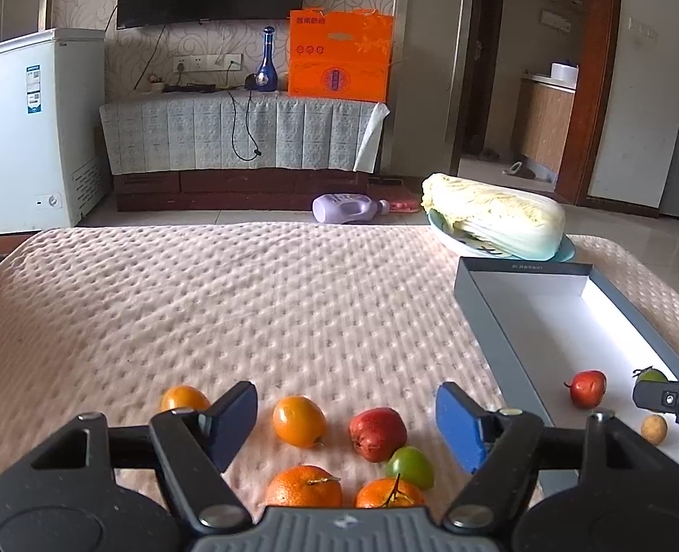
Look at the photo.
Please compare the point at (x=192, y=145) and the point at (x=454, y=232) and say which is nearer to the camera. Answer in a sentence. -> It looks like the point at (x=454, y=232) is nearer.
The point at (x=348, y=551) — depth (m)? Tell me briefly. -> Roughly 0.050 meters from the viewpoint.
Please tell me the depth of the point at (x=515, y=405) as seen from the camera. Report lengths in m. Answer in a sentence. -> I'd estimate 0.277 meters.
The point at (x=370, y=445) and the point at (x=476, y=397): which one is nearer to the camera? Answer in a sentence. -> The point at (x=370, y=445) sits closer.
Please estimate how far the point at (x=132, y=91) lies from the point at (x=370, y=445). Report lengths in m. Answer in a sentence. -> I'd say 2.218 meters.
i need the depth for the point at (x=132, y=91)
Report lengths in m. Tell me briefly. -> 1.852 meters or so.
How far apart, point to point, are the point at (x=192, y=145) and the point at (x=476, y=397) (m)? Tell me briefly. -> Estimated: 1.673 meters.
